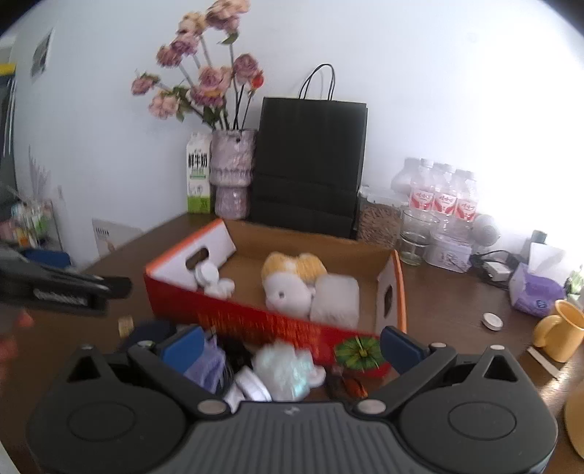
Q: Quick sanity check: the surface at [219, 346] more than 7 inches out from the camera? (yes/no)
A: yes
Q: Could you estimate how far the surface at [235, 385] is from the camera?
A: roughly 9.5 inches
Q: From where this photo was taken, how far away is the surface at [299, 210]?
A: roughly 25.3 inches
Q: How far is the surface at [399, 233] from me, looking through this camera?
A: roughly 23.5 inches
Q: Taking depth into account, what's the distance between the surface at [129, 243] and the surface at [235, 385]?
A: roughly 18.9 inches
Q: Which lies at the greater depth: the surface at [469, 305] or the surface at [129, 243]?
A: the surface at [129, 243]
